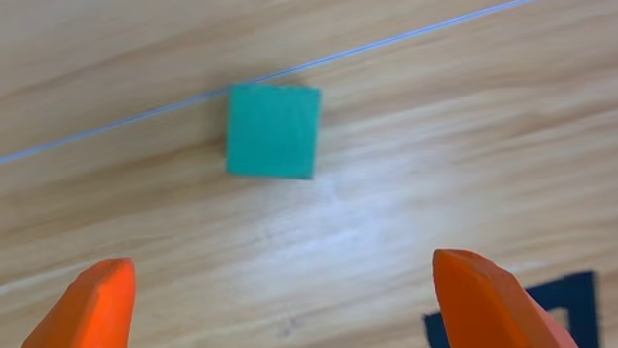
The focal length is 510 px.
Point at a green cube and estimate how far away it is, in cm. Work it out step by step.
Location: (273, 119)
Opposite edges: (270, 177), (275, 87)
Span in the image = √((275 - 270)² + (177 - 87)²) = 90 px
Actual span ≈ 3.9 cm
Depth = focal length × actual span / span in the image = 510 × 3.9 / 90 = 22.1 cm
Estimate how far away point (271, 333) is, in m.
0.299
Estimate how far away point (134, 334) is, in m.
0.297
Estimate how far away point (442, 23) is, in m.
0.251
